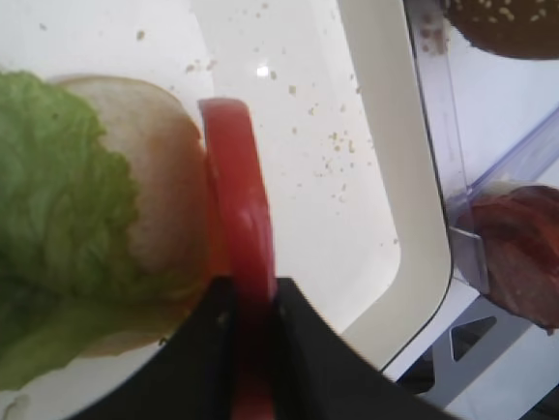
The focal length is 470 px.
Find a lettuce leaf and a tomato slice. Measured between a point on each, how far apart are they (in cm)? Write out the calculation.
Lettuce leaf: at (42, 278), depth ≈ 12.0 cm
Tomato slice: at (237, 183), depth ≈ 10.8 cm
Difference in the image plane ≈ 5.5 cm
Depth difference = 12.0 - 10.8 = 1.2 cm
Total distance = √(difference in the image plane² + depth difference²) = √(5.5² + 1.2²) = 5.6 cm
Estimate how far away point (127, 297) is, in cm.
13.9
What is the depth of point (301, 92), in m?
0.186
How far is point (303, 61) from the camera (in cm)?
18.3
